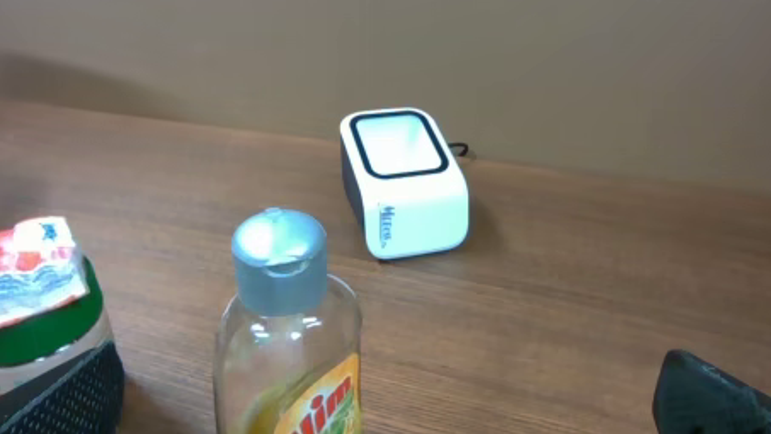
For someone standing opposite the camera and facing it, is the bottle seen at (x=290, y=371) to their right or left of the green-lidded cup?
a. left
b. right
a.

Pulled directly away from the camera, would the bottle seen at (x=290, y=371) lead the way ahead of the scanner?
a. no
b. yes
a.

The green-lidded cup should sit in the middle of the final image. Trimming is not allowed, only adding canvas: which side, left or right?
a. right
b. left
b.

Counting pixel rows from the top of the image, which of the scanner or the bottle seen at (x=290, y=371) has the lower row index?
a. the scanner
b. the bottle
a.

Suppose a radar at the camera lens pinged once. Would the echo off the bottle seen at (x=290, y=371) arrive before the echo off the scanner?
a. yes
b. no
a.

